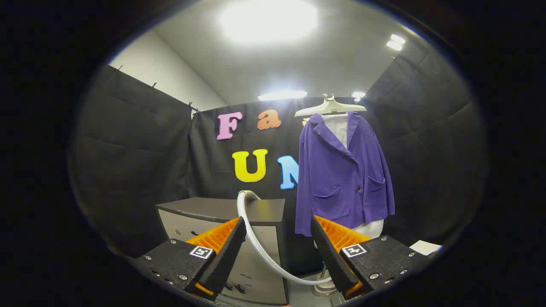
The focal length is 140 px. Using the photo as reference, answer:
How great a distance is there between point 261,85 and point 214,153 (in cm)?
225.1

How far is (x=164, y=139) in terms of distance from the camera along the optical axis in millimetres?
888

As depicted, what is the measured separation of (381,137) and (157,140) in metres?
1.826

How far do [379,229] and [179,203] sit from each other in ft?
3.030

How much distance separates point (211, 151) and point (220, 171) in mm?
228

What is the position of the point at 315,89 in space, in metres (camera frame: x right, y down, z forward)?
(0.891, -1.845, 2.786)

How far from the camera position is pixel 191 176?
109.1 cm

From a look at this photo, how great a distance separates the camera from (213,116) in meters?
1.274

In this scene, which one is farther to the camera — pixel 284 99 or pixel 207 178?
pixel 284 99

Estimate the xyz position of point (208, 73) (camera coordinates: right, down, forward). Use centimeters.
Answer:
(-122.5, -175.5, 183.4)

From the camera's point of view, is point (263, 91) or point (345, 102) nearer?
point (345, 102)

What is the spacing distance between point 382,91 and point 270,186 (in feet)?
4.357

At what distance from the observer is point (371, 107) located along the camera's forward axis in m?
0.995

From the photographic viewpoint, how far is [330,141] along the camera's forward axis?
1.709 feet

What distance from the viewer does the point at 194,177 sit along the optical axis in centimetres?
109.7

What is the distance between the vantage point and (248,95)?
2910mm

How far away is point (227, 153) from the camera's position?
3.869 ft

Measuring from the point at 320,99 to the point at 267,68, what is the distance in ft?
4.964

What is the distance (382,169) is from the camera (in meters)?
0.471

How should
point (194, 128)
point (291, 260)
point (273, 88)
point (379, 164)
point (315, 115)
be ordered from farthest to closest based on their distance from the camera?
point (273, 88) → point (194, 128) → point (291, 260) → point (315, 115) → point (379, 164)

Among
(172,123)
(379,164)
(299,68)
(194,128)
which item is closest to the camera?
(379,164)

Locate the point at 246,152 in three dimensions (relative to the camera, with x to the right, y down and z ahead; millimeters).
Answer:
(-264, -61, 1181)
